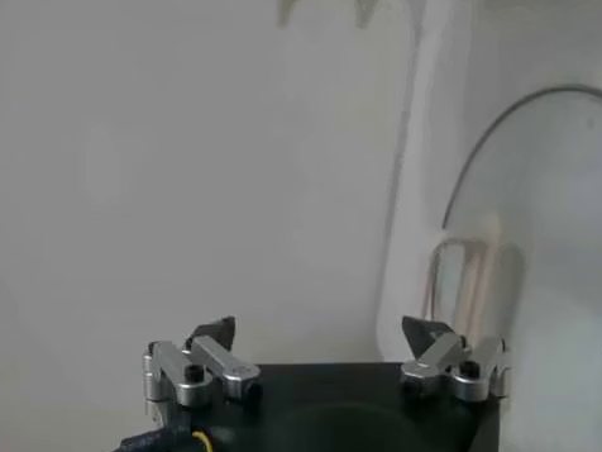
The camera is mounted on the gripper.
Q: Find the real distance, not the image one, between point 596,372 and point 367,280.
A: 47.3cm
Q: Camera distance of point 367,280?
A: 68.8cm
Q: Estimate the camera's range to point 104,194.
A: 66.7cm
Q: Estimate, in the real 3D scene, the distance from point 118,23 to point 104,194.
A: 26.0cm
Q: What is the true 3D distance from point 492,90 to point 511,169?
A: 9.0cm
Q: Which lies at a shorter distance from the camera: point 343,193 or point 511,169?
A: point 511,169
